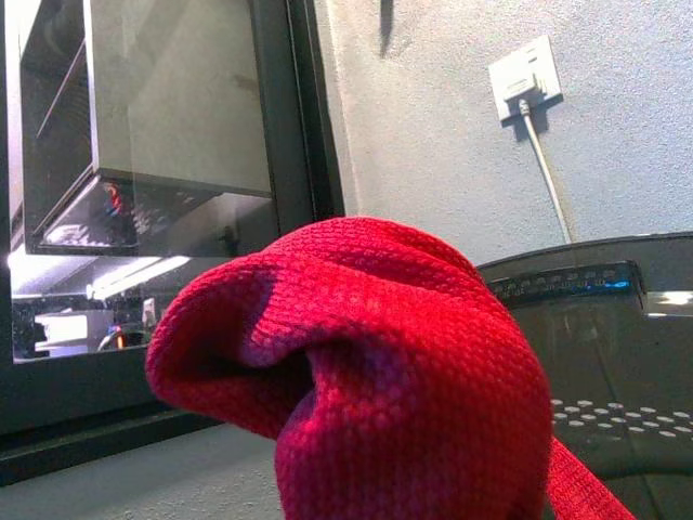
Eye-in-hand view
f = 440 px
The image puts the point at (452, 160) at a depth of 66.2cm.
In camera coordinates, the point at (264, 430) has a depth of 7.0cm.
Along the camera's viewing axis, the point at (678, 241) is 36.3cm out.
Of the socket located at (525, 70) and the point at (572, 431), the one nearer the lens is the point at (572, 431).
